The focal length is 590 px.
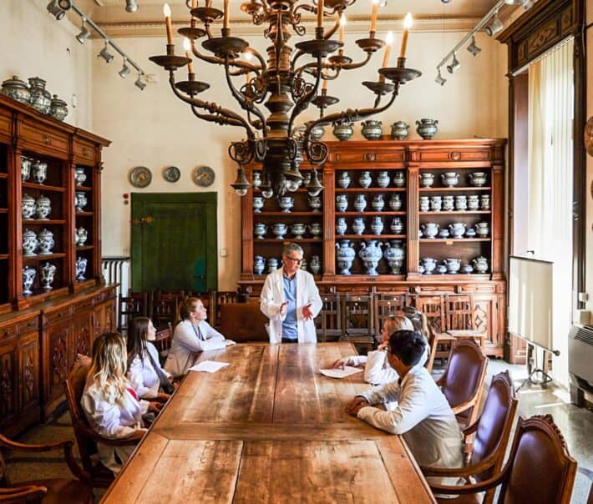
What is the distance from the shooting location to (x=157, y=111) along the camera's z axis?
7602mm

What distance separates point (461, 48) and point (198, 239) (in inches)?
162

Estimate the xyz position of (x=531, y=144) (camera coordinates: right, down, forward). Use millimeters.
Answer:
(2586, -1181, 6477)

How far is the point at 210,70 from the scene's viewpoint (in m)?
7.53

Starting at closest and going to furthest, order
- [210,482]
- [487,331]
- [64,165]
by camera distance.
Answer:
[210,482], [64,165], [487,331]

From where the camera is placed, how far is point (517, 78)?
21.6 feet

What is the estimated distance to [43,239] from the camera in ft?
18.1

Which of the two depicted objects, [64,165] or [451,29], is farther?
[451,29]

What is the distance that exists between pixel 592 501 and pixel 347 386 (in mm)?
1675

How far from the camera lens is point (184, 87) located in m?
2.89

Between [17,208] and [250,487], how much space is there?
3.66 m

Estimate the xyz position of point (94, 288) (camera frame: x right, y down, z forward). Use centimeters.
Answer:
(-217, 39, 633)

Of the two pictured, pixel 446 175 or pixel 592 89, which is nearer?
pixel 592 89

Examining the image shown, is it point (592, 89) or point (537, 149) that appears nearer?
point (592, 89)

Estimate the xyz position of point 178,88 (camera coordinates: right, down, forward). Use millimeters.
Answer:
(-584, -811, 2910)

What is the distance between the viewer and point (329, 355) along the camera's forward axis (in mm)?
3986

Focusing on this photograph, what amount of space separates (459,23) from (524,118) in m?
1.60

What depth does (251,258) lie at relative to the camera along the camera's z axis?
7238 millimetres

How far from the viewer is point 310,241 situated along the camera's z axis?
7348mm

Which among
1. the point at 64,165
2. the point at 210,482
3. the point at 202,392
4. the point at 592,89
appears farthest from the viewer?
the point at 64,165

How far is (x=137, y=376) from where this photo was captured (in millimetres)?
3604

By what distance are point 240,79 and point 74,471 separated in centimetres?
583

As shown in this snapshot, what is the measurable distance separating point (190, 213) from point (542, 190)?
421 cm
